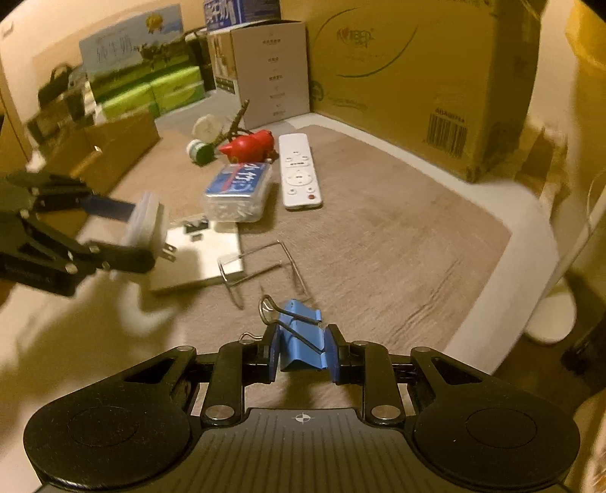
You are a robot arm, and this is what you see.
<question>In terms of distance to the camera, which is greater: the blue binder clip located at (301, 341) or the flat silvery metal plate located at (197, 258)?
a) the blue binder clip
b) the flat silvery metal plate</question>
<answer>b) the flat silvery metal plate</answer>
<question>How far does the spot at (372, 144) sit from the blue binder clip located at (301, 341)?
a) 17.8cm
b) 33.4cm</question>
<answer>b) 33.4cm</answer>
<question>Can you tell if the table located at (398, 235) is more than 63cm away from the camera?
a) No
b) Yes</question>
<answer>a) No</answer>
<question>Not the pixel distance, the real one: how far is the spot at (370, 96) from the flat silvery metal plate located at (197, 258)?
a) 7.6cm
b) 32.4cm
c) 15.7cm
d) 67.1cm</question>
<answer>b) 32.4cm</answer>
